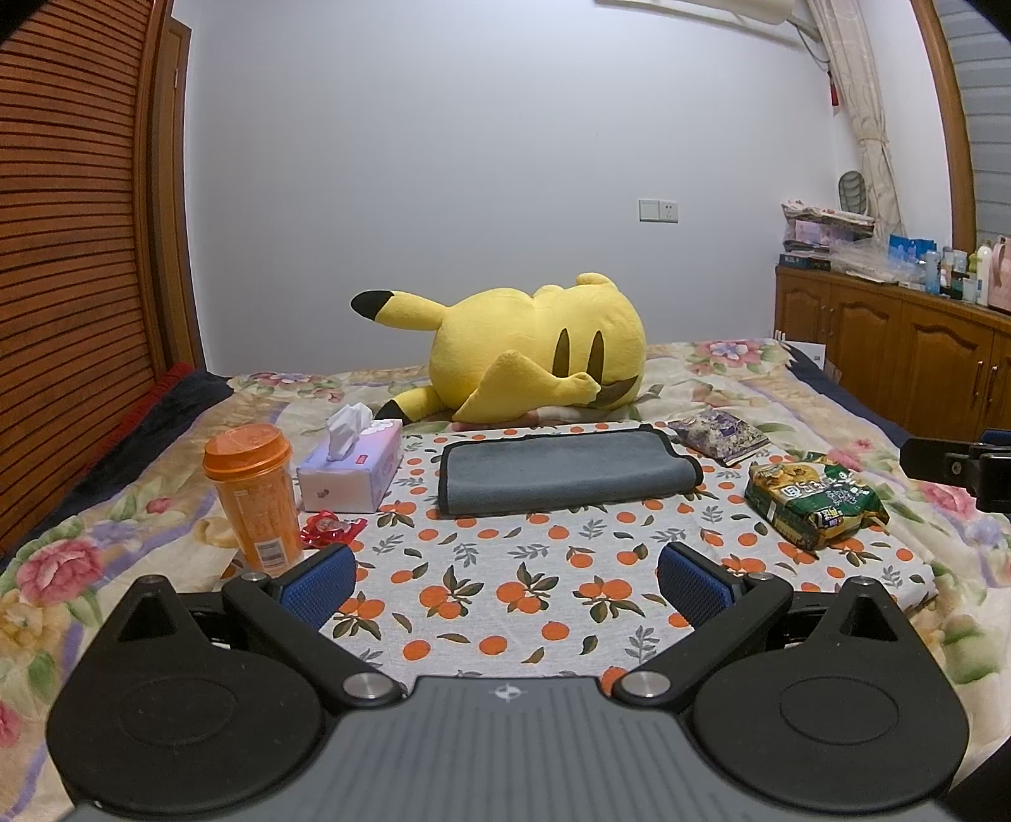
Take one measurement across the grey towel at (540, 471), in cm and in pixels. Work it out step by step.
Physical size ≈ 30.4 cm
Edges: (439, 481), (693, 458)
Size in the image = √((693 - 439)² + (481 - 458)²) = 255 px
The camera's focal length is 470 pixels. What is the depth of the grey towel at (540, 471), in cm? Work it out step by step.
Depth = focal length · physical size / size in the image = 470 · 30.4 / 255 = 56.0 cm
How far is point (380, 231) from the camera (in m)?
1.673
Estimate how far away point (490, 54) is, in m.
1.419
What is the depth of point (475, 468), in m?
0.585
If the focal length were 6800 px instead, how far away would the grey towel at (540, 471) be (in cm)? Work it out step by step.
Depth = focal length · physical size / size in the image = 6800 · 30.4 / 255 = 810.7 cm
